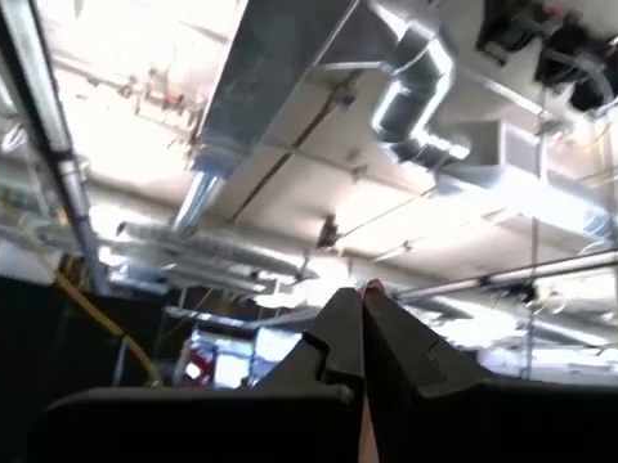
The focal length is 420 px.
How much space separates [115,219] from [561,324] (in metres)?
5.68

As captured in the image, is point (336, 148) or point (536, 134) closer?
point (536, 134)

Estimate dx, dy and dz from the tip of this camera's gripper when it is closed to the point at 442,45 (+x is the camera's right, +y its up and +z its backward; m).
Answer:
(0.644, 0.936, -1.929)

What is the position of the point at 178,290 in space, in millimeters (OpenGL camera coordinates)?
(-1933, -871, -6220)

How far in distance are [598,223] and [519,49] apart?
176.8 centimetres

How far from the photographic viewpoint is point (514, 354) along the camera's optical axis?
5876mm

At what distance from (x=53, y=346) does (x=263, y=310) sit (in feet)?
13.88

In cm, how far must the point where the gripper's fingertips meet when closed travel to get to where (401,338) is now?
3.3

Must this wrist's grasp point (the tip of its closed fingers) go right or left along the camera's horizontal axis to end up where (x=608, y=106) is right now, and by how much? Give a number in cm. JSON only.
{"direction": "right", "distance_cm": 152.4}

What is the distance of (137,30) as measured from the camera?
257.2cm

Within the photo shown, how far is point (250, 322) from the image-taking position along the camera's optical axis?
20.564 ft

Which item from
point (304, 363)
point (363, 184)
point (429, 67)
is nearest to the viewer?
point (304, 363)

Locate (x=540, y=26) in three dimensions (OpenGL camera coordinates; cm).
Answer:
(110.1, 97.8, -194.9)

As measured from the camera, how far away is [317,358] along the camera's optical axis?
0.07 meters

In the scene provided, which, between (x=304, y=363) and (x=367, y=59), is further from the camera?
(x=367, y=59)

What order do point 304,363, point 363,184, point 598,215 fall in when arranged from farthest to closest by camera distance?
point 363,184 → point 598,215 → point 304,363

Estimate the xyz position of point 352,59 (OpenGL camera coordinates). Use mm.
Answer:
(229, 910, -2207)

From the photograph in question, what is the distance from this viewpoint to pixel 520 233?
4.11 metres

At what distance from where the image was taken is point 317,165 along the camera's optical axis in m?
3.72

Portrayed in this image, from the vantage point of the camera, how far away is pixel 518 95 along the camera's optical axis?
2510 millimetres

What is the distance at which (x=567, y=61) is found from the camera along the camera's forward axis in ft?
6.55

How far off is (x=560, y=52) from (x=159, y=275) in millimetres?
5380

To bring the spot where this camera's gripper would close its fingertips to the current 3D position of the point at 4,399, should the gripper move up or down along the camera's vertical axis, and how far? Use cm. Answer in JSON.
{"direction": "down", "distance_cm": 82.4}

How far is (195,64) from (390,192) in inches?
79.65

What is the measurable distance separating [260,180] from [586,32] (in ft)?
9.43

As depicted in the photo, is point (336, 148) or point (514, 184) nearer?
point (514, 184)

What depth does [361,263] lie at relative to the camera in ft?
17.90
